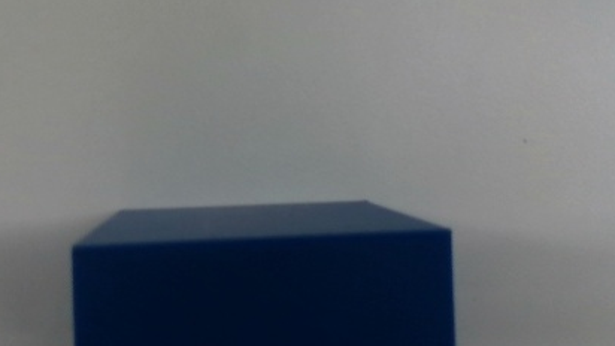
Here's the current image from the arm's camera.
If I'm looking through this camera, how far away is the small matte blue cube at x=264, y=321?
About 10.3 cm.
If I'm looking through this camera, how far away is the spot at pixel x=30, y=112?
About 14.0 cm.
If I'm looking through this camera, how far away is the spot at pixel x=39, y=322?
About 14.7 cm.
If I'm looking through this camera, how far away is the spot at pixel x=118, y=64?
About 13.9 cm.
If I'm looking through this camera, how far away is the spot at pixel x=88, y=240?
About 10.8 cm.
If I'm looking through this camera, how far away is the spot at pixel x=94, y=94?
About 14.0 cm.
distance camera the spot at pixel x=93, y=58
Close to 13.9 cm.
